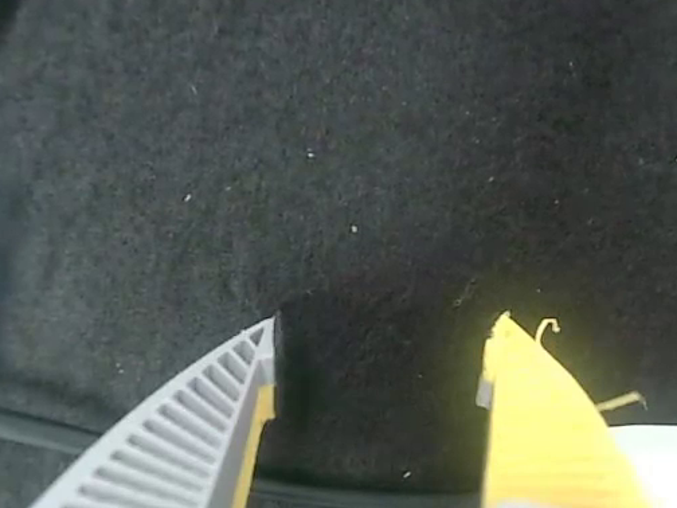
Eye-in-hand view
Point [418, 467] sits 14.2 centimetres from the camera.
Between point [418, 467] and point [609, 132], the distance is 9.2 centimetres.
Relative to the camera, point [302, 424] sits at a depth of 13.8 centimetres.
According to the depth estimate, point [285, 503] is 13.8 centimetres from the camera.
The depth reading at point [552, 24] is 14.6 centimetres.
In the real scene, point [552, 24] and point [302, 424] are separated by 11.1 centimetres, point to point.
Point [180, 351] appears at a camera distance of 13.5 centimetres.
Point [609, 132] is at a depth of 14.8 centimetres.
